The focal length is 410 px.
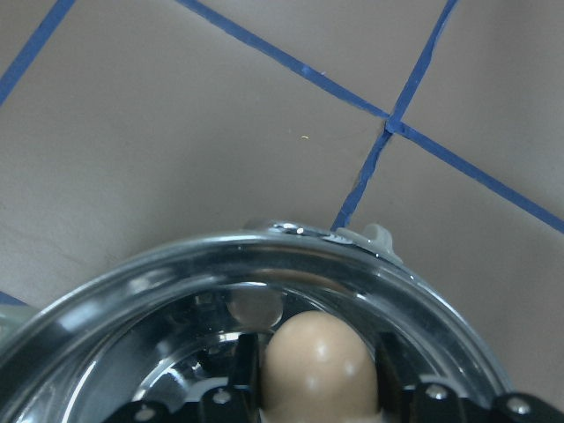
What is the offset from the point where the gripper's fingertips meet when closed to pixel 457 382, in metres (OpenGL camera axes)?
(0.057, -0.010, -0.002)

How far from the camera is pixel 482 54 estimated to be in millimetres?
331

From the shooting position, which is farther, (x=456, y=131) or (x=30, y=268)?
(x=456, y=131)

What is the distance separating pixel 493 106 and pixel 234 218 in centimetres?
22.7

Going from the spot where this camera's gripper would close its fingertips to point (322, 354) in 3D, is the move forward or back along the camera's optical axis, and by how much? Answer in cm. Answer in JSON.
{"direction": "back", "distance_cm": 2.0}

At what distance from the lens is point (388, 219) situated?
0.993 ft

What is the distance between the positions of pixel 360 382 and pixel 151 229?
0.582 feet

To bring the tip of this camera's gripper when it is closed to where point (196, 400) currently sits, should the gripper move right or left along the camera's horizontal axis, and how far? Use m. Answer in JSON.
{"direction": "left", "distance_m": 0.036}

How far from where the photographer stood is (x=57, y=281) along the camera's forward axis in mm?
254

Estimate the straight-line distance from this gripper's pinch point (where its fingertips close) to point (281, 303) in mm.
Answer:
42

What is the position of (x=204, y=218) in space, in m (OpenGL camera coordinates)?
(-0.055, -0.005, -0.276)

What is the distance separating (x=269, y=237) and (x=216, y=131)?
0.139m

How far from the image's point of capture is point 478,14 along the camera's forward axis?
0.333 m

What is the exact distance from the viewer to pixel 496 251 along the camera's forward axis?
318 mm

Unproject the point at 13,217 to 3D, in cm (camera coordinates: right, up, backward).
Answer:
(-17.0, -0.4, -25.3)

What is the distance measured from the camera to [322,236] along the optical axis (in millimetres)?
173

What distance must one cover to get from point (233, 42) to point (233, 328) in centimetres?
19.7

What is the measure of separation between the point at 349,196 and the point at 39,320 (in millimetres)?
206

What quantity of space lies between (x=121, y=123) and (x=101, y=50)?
5.1 centimetres

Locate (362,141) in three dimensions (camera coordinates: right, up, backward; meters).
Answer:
(0.057, 0.052, -0.304)

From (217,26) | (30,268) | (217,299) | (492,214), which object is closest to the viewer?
(217,299)

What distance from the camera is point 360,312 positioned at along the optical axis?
17.7 cm

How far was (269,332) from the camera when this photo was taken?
21.0 centimetres

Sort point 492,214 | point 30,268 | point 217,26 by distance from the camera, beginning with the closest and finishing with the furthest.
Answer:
point 30,268, point 217,26, point 492,214

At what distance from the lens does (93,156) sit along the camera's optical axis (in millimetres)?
266

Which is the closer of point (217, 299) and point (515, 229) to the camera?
point (217, 299)

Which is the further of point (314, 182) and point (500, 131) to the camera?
point (500, 131)
